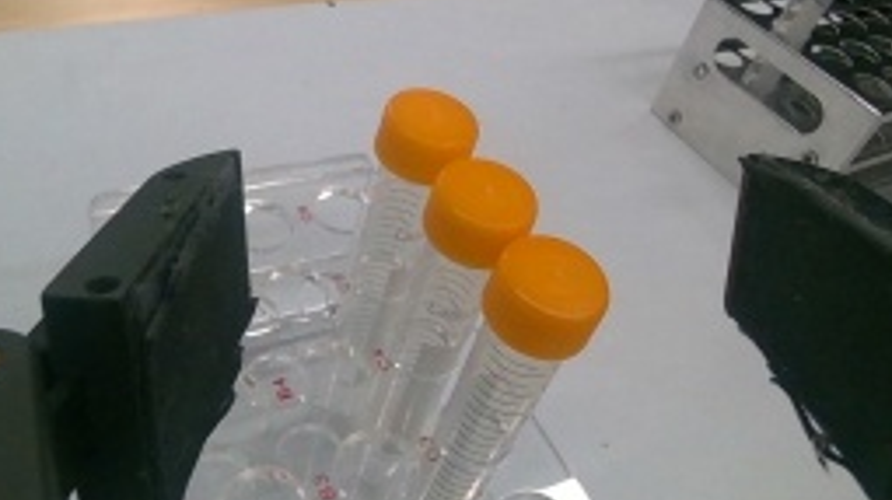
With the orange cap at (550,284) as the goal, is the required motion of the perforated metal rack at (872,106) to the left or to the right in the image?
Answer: Left.
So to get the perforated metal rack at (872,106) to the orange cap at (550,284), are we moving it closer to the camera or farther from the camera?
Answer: Closer.
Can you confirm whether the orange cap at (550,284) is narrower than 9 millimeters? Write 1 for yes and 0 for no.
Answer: 0
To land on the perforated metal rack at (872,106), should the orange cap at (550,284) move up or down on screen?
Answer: Up.
